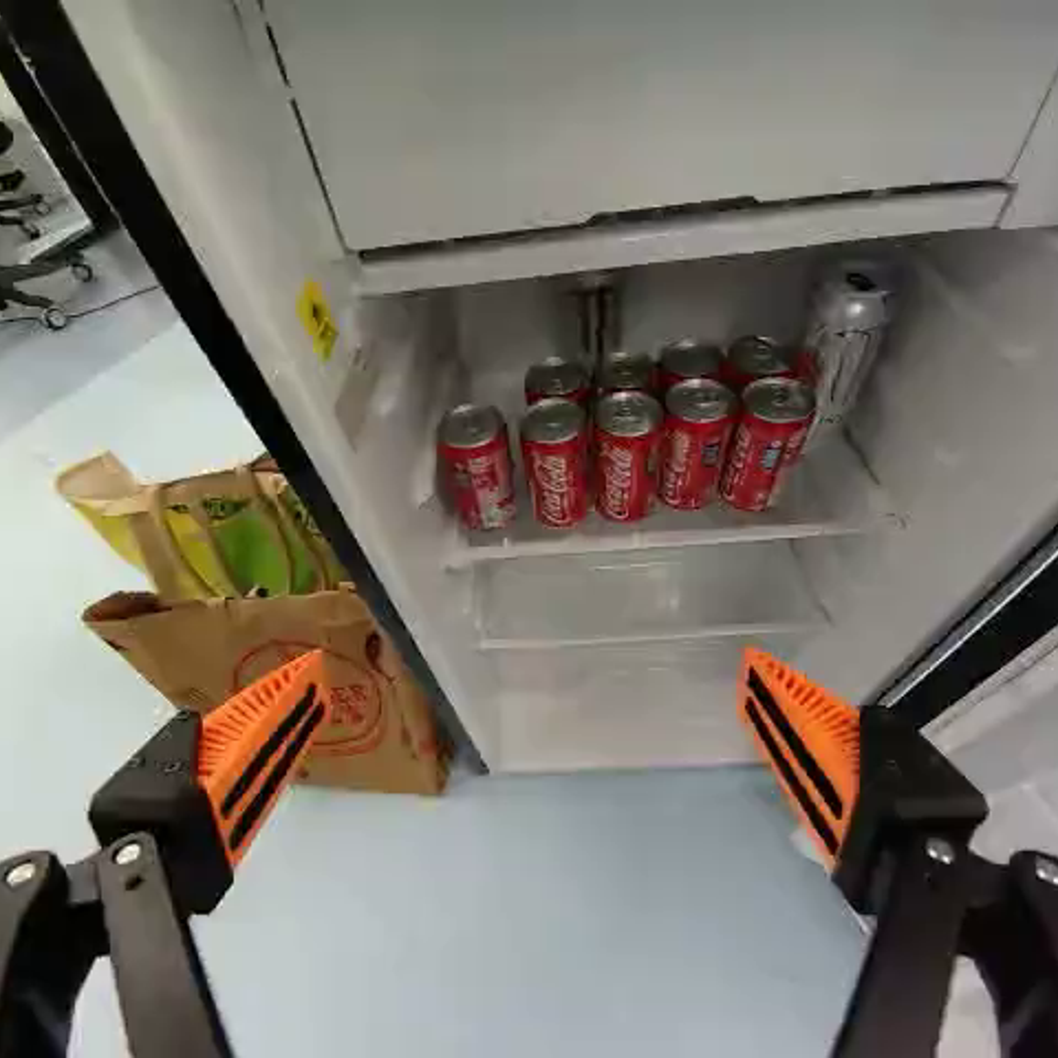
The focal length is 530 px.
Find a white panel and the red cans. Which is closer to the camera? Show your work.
White panel: pixel (662, 113), depth ≈ 22.6 cm
Red cans: pixel (624, 457), depth ≈ 41.1 cm
Depths: 22.6 < 41.1
Closer: white panel
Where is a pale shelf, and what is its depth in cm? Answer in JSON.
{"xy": [682, 532], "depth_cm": 45.6}
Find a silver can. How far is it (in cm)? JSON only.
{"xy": [847, 338], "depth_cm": 40.9}
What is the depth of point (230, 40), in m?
0.188
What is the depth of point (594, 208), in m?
0.258
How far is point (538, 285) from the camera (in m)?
0.546
